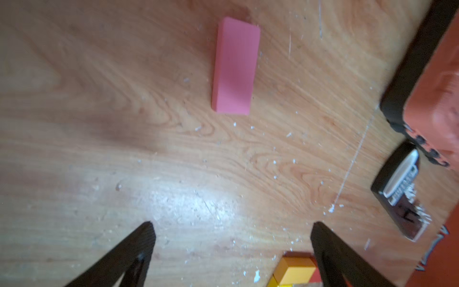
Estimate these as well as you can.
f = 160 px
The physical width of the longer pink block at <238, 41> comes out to 3.1 cm.
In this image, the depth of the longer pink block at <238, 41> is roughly 11.4 cm.
